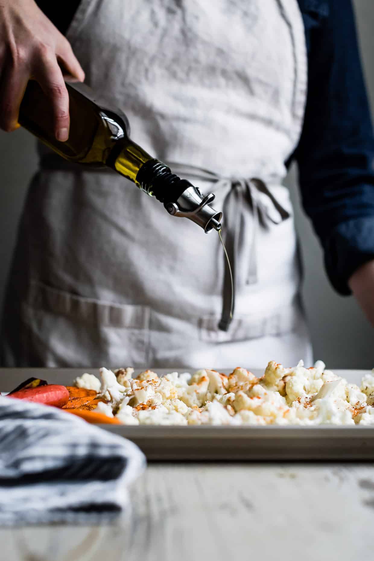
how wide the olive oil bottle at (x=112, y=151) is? 6.1 centimetres
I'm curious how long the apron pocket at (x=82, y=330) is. 19.8 centimetres
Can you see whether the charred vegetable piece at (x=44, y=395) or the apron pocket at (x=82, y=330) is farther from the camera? The apron pocket
